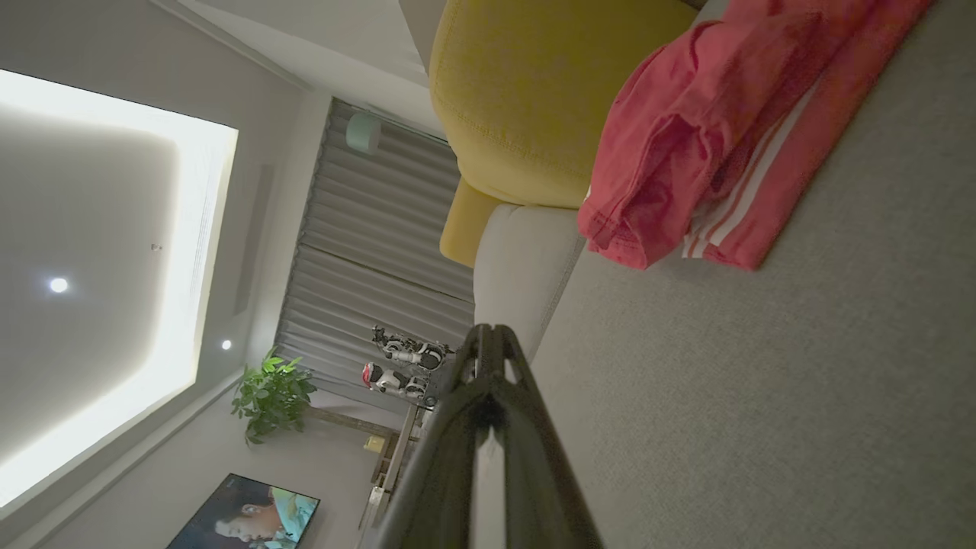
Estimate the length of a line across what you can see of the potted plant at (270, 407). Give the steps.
True size: about 74.0 cm
Edges: (258, 444), (285, 362)
Apparent size = sqrt((285 - 258)^2 + (444 - 362)^2) = 86 px
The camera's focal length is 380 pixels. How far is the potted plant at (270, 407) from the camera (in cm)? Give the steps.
Distance = focal length * true size / apparent size = 380 * 74.0 / 86 = 327.0 cm
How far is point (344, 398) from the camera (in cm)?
427.0
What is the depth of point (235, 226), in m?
3.12
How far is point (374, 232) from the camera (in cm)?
381.3
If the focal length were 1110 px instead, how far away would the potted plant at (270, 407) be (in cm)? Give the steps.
Distance = focal length * true size / apparent size = 1110 * 74.0 / 86 = 955.1 cm
